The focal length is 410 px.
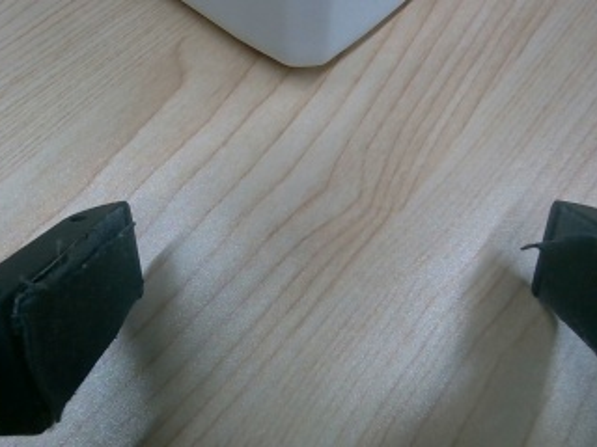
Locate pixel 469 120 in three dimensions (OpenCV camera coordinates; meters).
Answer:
(0.051, -0.031, 0.120)

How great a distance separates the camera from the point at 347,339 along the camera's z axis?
9.9 centimetres

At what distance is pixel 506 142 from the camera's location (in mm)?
116

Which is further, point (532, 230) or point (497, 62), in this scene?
point (497, 62)

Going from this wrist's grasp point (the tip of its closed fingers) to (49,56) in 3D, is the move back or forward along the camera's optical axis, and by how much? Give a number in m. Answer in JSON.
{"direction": "forward", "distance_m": 0.023}

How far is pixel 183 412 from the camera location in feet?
0.308

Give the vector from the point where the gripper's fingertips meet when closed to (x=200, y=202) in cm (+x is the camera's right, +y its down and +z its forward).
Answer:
(-4.0, -0.8, 0.2)

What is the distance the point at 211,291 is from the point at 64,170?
5.8cm

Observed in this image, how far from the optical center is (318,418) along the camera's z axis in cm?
9.3

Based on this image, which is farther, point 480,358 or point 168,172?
point 168,172

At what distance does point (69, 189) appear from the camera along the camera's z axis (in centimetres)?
11.6

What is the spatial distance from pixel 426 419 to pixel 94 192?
0.105 meters

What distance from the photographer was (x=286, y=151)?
119 millimetres

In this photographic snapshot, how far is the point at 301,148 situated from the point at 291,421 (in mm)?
73

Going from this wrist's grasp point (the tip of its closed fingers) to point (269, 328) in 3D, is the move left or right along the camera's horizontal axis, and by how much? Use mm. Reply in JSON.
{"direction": "left", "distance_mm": 20}

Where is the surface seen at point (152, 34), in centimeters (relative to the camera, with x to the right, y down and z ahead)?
(-4.9, -6.4, 13.7)

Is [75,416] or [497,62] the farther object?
[497,62]

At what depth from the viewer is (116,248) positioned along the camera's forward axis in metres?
0.078

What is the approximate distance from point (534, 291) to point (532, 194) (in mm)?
27

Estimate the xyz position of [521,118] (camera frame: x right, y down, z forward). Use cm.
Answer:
(6.7, -3.2, 11.9)

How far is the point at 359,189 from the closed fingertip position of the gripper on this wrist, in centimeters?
1.3

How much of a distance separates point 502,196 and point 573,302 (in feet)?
0.132

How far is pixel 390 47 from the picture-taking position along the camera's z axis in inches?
5.20

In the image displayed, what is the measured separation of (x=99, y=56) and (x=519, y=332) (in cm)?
15.0

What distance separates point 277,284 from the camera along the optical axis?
4.11 inches
